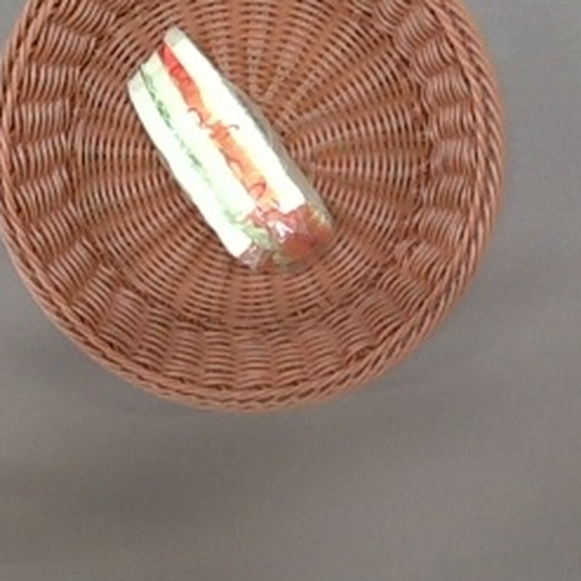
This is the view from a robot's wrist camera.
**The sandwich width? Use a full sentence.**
The sandwich has a width of 5.5 cm.

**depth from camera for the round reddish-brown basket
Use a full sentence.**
As far as I can tell, the round reddish-brown basket is 55.0 cm from the camera.

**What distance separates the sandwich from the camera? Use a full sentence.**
Looking through the camera, the sandwich is about 46.9 cm away.

